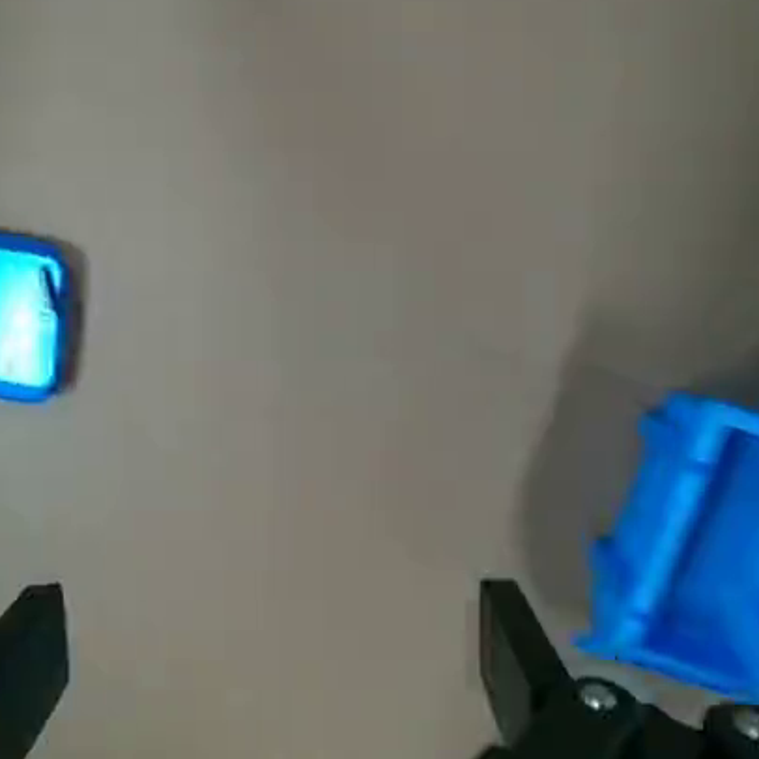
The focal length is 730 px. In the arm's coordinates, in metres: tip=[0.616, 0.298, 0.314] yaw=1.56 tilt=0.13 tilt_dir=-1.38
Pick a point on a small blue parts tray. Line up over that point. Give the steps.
Small blue parts tray: pixel (6, 294)
Spot straight below the gripper: (370, 350)
Gap right in the image: about -0.238 m
Gap up in the image: about 0.036 m
Image right, in the arm's axes = (cos(yaw), sin(yaw)) = (cos(1.56), sin(1.56)) = (0.011, 1.000)
Image up, in the arm's axes = (-sin(yaw), cos(yaw)) = (-1.000, 0.011)
Move = gap right * image right + gap up * image up = -0.238 * (0.011, 1.000) + 0.036 * (-1.000, 0.011) = (-0.039, -0.238) m
Target = tip + move = (0.616, 0.298) + (-0.039, -0.238) = (0.577, 0.060) m
Length of the move = sqrt((-0.039)^2 + (-0.238)^2) = 0.241 m
Lined up before the move (within 0.02 m)? 0.241 >= 0.02, so no
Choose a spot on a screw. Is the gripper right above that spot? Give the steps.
Screw: pixel (750, 722)
Spot straight below the gripper: (370, 350)
Gap right in the image: about 0.071 m
Gap up in the image: about 0.015 m, ignoring height (the point only appears below the landing spot because of the viewpoint)
Image right, in the arm's axes = (cos(yaw), sin(yaw)) = (cos(1.56), sin(1.56)) = (0.011, 1.000)
Image up, in the arm's axes = (-sin(yaw), cos(yaw)) = (-1.000, 0.011)
Move = gap right * image right + gap up * image up = 0.071 * (0.011, 1.000) + 0.015 * (-1.000, 0.011) = (-0.014, 0.071) m
Target = tip + move = (0.616, 0.298) + (-0.014, 0.071) = (0.602, 0.369) m
Length of the move = sqrt((-0.014)^2 + 0.071^2) = 0.072 m
Lined up (within 0.02 m)? 0.072 >= 0.02, so no
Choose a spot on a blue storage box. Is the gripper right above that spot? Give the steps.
Blue storage box: pixel (746, 554)
Spot straight below the gripper: (370, 350)
Gap right in the image: about 0.234 m
Gap up in the image: about -0.125 m
Image right, in the arm's axes = (cos(yaw), sin(yaw)) = (cos(1.56), sin(1.56)) = (0.011, 1.000)
Image up, in the arm's axes = (-sin(yaw), cos(yaw)) = (-1.000, 0.011)
Move = gap right * image right + gap up * image up = 0.234 * (0.011, 1.000) + (-0.125) * (-1.000, 0.011) = (0.128, 0.233) m
Target = tip + move = (0.616, 0.298) + (0.128, 0.233) = (0.744, 0.531) m
Length of the move = sqrt(0.128^2 + 0.233^2) = 0.266 m
Lined up (within 0.02 m)? 0.266 >= 0.02, so no
